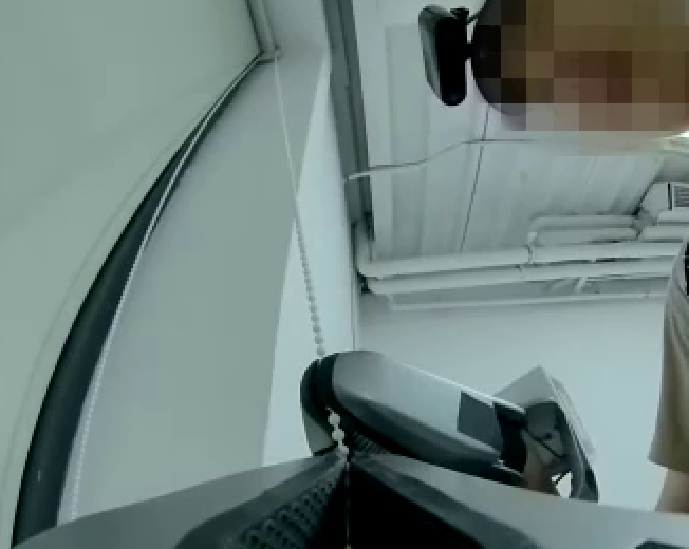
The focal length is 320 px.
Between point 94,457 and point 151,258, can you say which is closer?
point 94,457

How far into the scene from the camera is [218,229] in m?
0.442

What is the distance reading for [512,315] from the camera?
201.9 cm

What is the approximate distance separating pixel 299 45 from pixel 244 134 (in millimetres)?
588

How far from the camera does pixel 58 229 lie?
0.286 meters

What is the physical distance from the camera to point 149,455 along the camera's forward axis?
0.253 m

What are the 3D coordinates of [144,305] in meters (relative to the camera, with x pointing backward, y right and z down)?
(-0.374, -0.259, 0.037)

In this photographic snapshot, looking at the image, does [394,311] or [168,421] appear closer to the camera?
[168,421]

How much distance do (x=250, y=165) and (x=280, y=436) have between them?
1.448 feet

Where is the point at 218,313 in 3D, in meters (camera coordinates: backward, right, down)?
(-0.346, -0.143, 0.043)

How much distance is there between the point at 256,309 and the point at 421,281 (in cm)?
159.1

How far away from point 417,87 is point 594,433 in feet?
7.055

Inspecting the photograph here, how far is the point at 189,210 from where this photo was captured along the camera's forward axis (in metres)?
0.486

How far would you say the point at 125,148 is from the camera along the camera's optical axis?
400 mm

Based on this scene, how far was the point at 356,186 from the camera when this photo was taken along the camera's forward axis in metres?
1.839

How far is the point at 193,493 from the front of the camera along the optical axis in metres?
0.070

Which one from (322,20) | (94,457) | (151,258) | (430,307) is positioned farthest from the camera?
(430,307)

